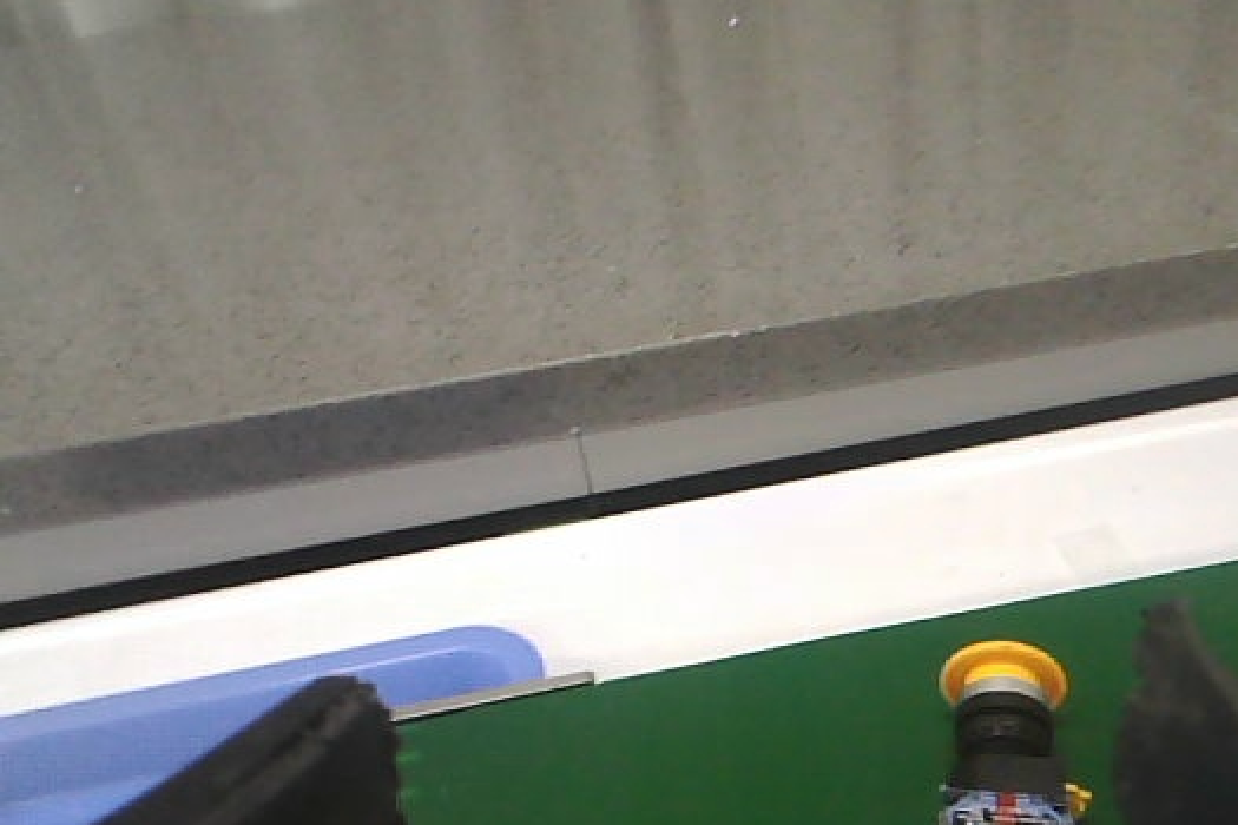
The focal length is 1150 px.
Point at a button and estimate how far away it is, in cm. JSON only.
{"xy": [1012, 786], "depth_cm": 32.8}
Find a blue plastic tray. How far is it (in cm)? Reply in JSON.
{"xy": [211, 705], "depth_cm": 46.2}
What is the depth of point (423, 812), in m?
0.370
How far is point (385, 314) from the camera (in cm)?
57.6
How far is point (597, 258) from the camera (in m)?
0.607
